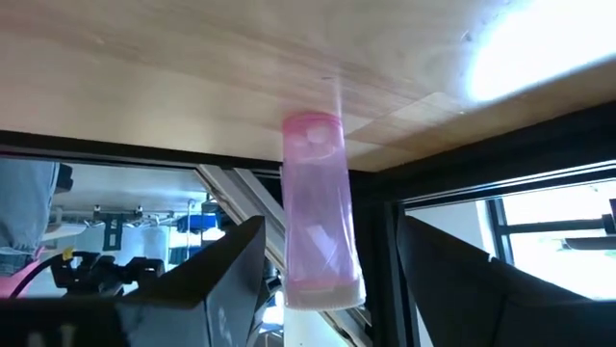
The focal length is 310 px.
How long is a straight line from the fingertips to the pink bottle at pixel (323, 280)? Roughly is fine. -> Around 0.02 metres to the pink bottle at pixel (323, 280).
